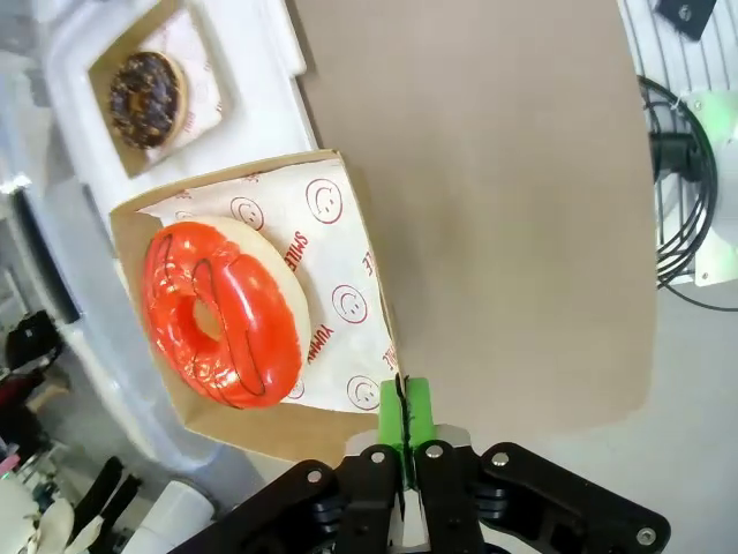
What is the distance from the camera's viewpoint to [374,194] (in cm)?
34.2

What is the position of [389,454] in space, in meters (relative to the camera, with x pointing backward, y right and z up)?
(-0.106, 0.006, -0.046)

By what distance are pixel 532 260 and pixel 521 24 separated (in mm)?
190

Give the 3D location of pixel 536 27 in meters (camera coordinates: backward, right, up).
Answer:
(-0.247, 0.123, 0.186)

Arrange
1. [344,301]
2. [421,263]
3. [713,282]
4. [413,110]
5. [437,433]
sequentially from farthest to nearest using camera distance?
[713,282] > [421,263] > [413,110] > [344,301] > [437,433]

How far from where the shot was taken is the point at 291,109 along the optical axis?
1.037 feet

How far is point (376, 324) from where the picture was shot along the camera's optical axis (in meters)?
0.168

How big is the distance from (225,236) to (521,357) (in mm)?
313

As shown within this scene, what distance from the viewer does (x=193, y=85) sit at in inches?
12.64

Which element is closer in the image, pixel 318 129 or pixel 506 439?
pixel 318 129

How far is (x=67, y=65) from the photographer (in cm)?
33.0

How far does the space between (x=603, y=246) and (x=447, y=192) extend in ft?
0.459

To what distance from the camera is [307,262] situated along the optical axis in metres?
0.169

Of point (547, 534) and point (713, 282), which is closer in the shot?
point (547, 534)

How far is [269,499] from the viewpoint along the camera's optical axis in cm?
9.1

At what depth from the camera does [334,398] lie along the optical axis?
201 mm

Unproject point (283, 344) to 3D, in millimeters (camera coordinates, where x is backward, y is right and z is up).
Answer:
(-161, -33, -24)

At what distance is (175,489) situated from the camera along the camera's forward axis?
2.537 meters

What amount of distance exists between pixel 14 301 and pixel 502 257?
124.77 inches

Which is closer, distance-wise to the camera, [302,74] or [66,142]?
[302,74]

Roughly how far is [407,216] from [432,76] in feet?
0.381

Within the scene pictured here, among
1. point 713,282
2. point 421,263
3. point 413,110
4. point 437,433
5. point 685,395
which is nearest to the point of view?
point 437,433

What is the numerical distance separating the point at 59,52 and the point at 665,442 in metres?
1.719
